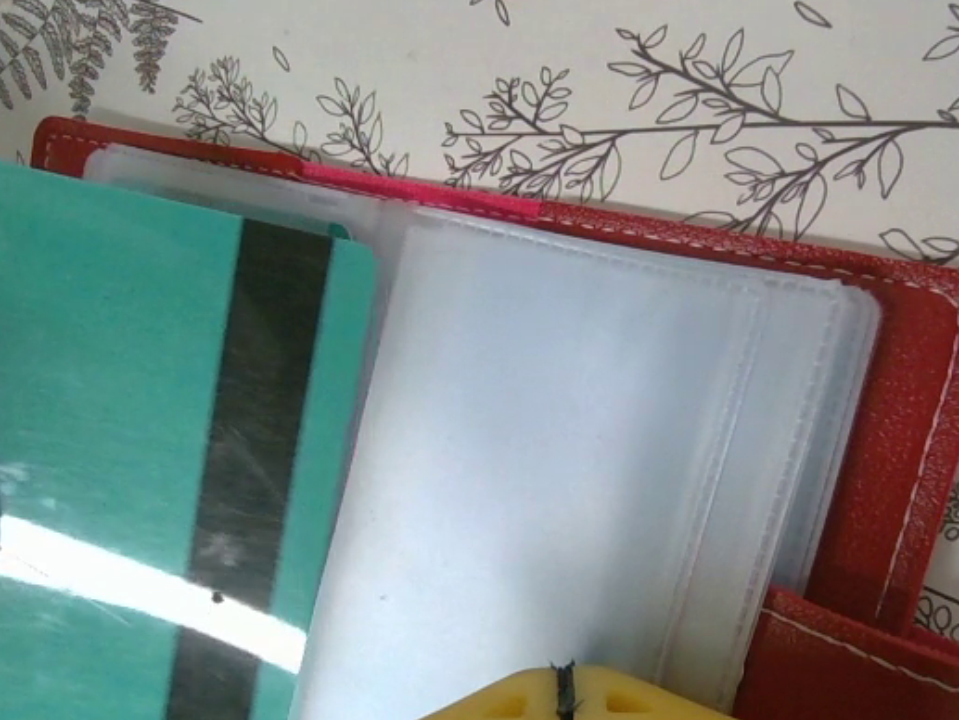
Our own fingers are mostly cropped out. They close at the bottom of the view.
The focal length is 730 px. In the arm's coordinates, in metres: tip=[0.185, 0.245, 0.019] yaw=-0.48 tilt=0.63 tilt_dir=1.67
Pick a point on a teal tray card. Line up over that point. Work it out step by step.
Teal tray card: pixel (162, 353)
Going straight down, the gripper lands at: (585, 687)
Error right in the picture: about -0.052 m
Error up in the picture: about 0.047 m
Picture right, in the arm's axes = (cos(yaw), sin(yaw)) = (cos(-0.48), sin(-0.48)) = (0.887, -0.462)
Picture up, in the arm's axes = (-sin(yaw), cos(yaw)) = (0.462, 0.887)
Move = error right * picture right + error up * picture up = -0.052 * (0.887, -0.462) + 0.047 * (0.462, 0.887) = (-0.024, 0.066) m
Goal = tip + move = (0.185, 0.245) + (-0.024, 0.066) = (0.161, 0.311) m
Length of the move = sqrt((-0.024)^2 + 0.066^2) = 0.070 m
Already lined up (within 0.02 m)? 0.070 >= 0.02, so no
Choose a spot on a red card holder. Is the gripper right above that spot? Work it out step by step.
Red card holder: pixel (904, 706)
Going straight down, the gripper lands at: (585, 687)
Error right in the picture: about 0.040 m
Error up in the picture: about 0.005 m, after correcting for the viewing angle (in raw pixels, the point is below the landing spot)
Picture right, in the arm's axes = (cos(yaw), sin(yaw)) = (cos(-0.48), sin(-0.48)) = (0.887, -0.462)
Picture up, in the arm's axes = (-sin(yaw), cos(yaw)) = (0.462, 0.887)
Move = error right * picture right + error up * picture up = 0.040 * (0.887, -0.462) + 0.005 * (0.462, 0.887) = (0.038, -0.014) m
Goal = tip + move = (0.185, 0.245) + (0.038, -0.014) = (0.223, 0.231) m
Length of the move = sqrt(0.038^2 + (-0.014)^2) = 0.040 m
Lined up (within 0.02 m)? 0.040 >= 0.02, so no
